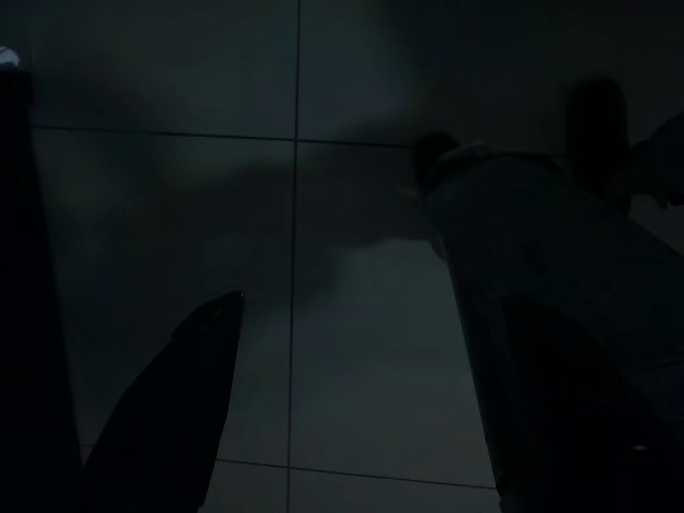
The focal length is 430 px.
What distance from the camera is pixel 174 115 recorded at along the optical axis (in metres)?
0.52

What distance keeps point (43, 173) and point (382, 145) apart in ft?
1.43

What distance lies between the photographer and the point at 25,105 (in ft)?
1.70

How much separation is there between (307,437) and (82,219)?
454mm

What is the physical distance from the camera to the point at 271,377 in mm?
636

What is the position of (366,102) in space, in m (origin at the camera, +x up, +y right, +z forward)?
(0.185, 0.028, 0.509)

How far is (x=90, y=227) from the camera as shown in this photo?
0.57 m

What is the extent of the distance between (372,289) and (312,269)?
0.279 ft

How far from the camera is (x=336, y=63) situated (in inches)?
19.55

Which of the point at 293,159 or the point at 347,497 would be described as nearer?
the point at 293,159

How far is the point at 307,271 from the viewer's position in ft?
1.90

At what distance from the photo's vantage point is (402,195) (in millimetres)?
540

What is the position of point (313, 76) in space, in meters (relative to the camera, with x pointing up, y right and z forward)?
(0.213, -0.034, 0.503)

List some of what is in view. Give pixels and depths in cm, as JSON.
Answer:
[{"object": "dark floor", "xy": [354, 321], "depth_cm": 59.8}]

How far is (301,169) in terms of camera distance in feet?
1.76

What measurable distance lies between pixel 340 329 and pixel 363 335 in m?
0.03
